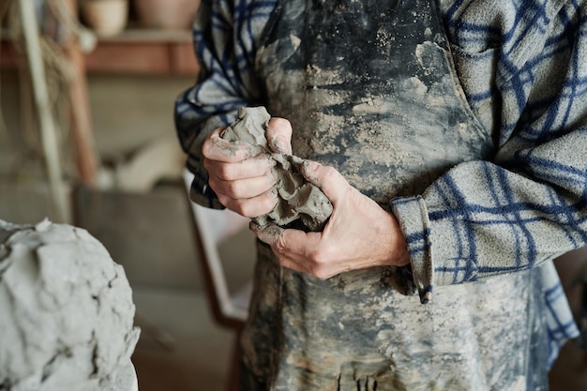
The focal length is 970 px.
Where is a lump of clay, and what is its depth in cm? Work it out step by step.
Location: (288, 177)
Opposite edges: (239, 109), (316, 230)
Apparent span = √((316 − 239)² + (230 − 109)²) = 143 px
True span ≈ 14.3 cm
Distance = focal length × true span / apparent span = 970 × 14.3 / 143 = 97.0 cm
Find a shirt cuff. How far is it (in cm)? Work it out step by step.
Location: (416, 241)
Opposite edges: (408, 197), (428, 300)
Apparent span = √((428 − 408)² + (300 − 197)²) = 105 px
True span ≈ 10.4 cm
Distance = focal length × true span / apparent span = 970 × 10.4 / 105 = 96.1 cm
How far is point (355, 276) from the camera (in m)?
1.056
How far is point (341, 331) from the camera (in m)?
1.073
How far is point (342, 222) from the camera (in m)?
0.969
